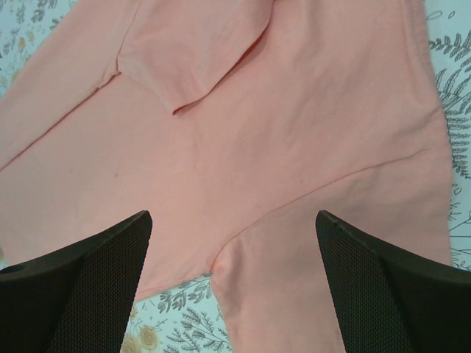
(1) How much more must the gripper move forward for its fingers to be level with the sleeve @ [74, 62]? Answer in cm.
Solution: 26
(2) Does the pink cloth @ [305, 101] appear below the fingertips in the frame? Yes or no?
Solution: no
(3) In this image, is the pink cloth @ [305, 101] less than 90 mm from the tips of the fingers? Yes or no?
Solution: no
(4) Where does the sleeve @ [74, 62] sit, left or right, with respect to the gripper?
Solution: left
